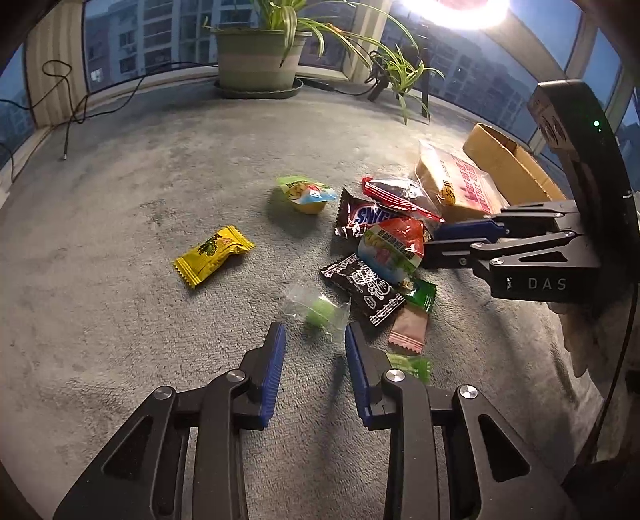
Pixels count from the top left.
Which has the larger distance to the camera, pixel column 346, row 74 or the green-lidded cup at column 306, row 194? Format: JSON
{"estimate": "pixel column 346, row 74"}
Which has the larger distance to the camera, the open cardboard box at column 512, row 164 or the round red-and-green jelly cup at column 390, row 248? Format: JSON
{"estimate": "open cardboard box"}
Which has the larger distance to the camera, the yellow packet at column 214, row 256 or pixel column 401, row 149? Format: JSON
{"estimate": "pixel column 401, row 149"}
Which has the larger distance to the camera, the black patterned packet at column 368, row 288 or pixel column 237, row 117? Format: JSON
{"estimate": "pixel column 237, row 117"}
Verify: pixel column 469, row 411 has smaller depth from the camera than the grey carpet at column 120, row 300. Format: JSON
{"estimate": true}
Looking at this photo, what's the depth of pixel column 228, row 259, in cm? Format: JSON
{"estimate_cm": 14.7}
